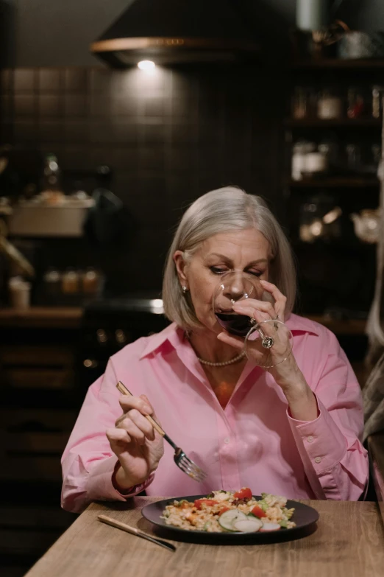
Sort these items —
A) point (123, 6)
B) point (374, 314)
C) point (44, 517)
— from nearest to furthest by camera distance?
point (374, 314) → point (44, 517) → point (123, 6)

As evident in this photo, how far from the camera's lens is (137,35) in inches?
155

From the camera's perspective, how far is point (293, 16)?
480cm

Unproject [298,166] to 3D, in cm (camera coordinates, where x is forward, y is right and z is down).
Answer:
(455, 58, -66)

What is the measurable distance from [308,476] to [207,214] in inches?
24.2

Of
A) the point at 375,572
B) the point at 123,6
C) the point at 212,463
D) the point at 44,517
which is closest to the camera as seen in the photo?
the point at 375,572

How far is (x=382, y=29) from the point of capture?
13.9ft

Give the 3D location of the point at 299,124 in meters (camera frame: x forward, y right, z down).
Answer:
(4.48, 0.57, -0.87)

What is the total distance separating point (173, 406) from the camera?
1926 millimetres

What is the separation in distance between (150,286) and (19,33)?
1.70 metres

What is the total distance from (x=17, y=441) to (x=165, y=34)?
7.22 feet

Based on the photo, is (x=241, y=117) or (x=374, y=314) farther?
(x=241, y=117)

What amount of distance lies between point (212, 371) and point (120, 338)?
2.37 meters

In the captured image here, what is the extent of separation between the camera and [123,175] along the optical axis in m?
5.00

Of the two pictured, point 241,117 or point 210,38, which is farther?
point 241,117

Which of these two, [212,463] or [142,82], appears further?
[142,82]

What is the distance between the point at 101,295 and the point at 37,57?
151 cm

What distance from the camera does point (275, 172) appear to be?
193 inches

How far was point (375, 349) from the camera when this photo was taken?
9.73 feet

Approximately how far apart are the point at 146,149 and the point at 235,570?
3.92 meters

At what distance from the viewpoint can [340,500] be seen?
5.49 feet

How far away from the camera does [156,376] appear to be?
6.48ft

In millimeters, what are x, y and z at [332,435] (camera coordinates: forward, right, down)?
(1690, 282, 296)
